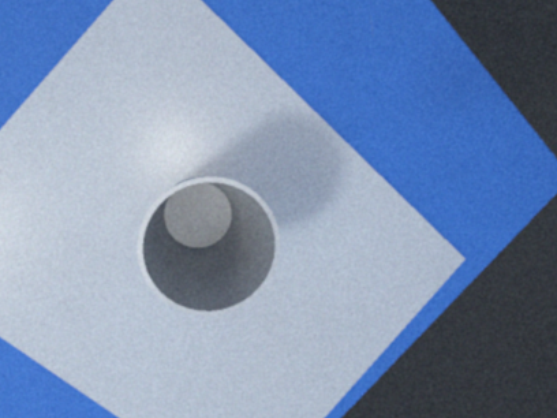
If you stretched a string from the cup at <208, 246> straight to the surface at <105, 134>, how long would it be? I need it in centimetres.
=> ~11.3 centimetres
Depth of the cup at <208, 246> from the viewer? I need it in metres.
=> Maybe 0.416 metres.
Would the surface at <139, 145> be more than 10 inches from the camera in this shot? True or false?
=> true
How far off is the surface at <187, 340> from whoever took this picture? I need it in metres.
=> That's 0.431 metres.
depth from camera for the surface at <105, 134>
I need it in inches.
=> About 15.5 inches.
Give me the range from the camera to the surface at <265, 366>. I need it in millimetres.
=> Roughly 449 millimetres.
